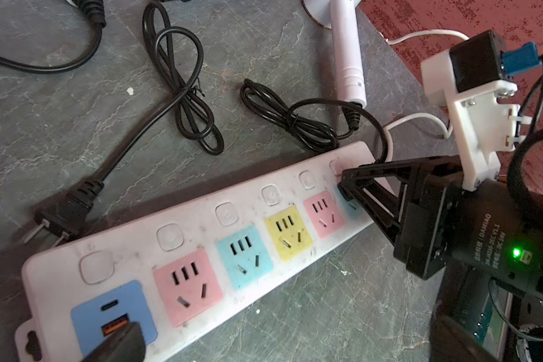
Question: What horizontal direction, left or right, takes the black plug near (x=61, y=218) to the long white pastel-socket power strip in this picture?
Answer: right

Question: Does a forward translation of 5 centimeters leave the gripper's fingertips short of the point level with the black plug? Answer yes or no.
Answer: yes

